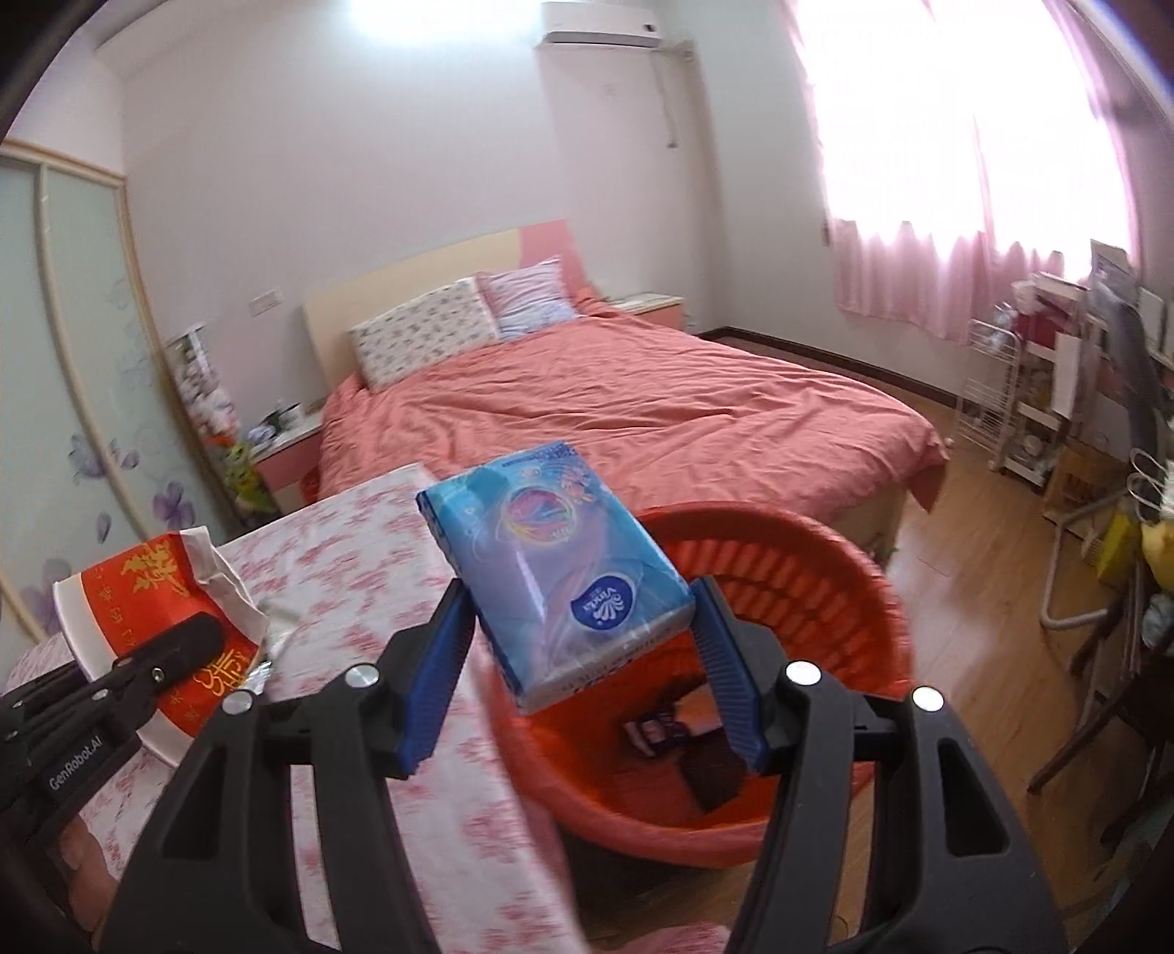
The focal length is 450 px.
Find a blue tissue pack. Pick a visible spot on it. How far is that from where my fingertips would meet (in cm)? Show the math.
Where the fingertips would meet: pixel (587, 603), depth ≈ 12.9 cm
Blue tissue pack: pixel (572, 588), depth ≈ 10.8 cm
Forward = object depth − fingertip depth = 10.8 − 12.9 = -2.1 cm
Right of the fingertips ≈ -0.4 cm
Down from the fingertips ≈ -1.0 cm
Straight-line distance = √(forward² + right² + down²) = √((-2.1)² + (-0.4)² + (-1.0)²) = 2.4 cm
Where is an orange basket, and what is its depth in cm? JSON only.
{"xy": [789, 574], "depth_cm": 35.1}
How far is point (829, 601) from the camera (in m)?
0.313
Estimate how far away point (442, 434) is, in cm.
130.0
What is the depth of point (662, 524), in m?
0.378
